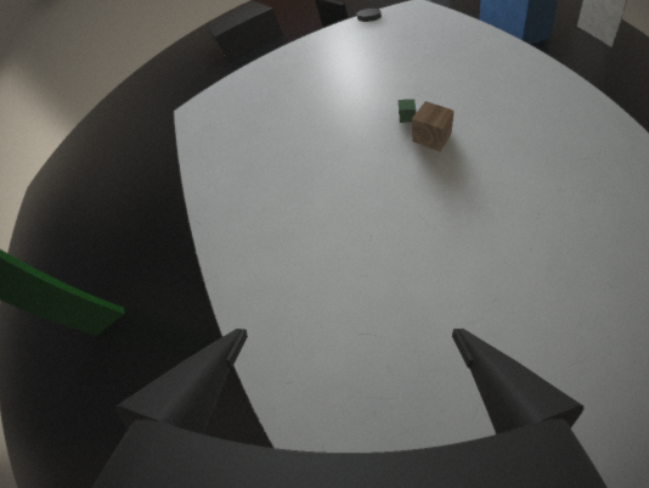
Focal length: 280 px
Along the gripper's pointing direction, how far is the fingertip plane from the cube at (x=432, y=125)? 18.6 cm
Where does the block at (x=406, y=110) sit relative to the end effector, in its frame, along all three axes? right by 6.7 cm, up by 13.1 cm, forward by 23.1 cm
How far do I need to slide sideways to line up with the cube at (x=432, y=125)? right by 8.5 cm
Relative to my gripper, is point (x=278, y=317) on the left or the right? left
Camera distance of point (x=285, y=387)? 21.2 cm
As seen by the hand camera, should the hand move up or down to line up on point (x=385, y=80)? up
